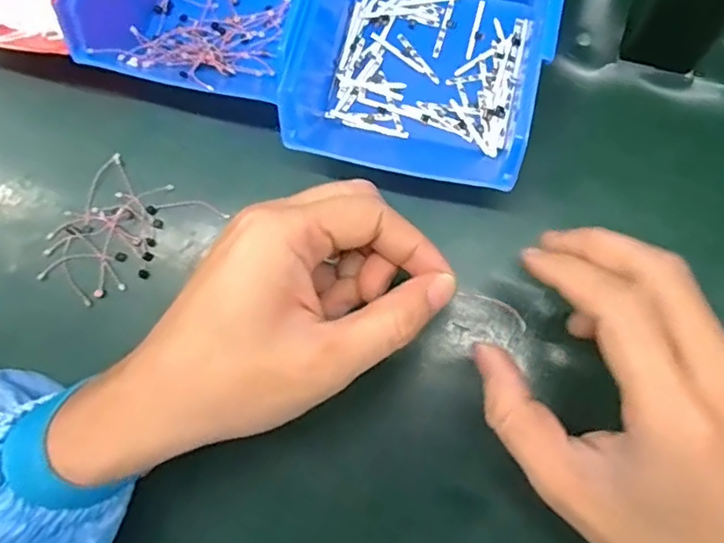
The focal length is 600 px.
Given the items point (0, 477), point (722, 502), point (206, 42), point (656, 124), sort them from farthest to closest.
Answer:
point (206, 42) > point (656, 124) > point (0, 477) > point (722, 502)

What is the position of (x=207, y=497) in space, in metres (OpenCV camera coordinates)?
(-0.076, 0.112, 0.331)

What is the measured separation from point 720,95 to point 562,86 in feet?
0.30

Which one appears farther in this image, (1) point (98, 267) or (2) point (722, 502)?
(1) point (98, 267)

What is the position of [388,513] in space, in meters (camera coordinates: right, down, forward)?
(0.016, 0.120, 0.320)

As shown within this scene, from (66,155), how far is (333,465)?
9.19 inches

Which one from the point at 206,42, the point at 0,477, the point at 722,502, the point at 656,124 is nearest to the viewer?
the point at 722,502

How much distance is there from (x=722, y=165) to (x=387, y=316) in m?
0.23

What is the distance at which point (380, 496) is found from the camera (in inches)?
12.75

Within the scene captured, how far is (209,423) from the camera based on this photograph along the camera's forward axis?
0.736 ft

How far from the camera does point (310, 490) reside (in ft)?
1.08

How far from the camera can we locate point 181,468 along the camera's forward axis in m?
0.33

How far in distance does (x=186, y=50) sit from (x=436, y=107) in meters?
0.15

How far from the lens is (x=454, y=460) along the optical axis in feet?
1.04

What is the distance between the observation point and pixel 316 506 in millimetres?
329

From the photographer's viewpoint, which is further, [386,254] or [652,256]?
[386,254]

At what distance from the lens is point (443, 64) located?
340 millimetres

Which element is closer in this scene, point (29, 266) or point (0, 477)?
point (0, 477)

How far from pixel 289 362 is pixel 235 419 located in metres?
0.03

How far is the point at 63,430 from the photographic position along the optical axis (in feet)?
0.79

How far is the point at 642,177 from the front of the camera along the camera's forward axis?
322mm

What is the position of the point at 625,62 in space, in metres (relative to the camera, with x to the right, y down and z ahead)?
(0.156, -0.123, 0.326)

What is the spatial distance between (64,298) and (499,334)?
237 mm
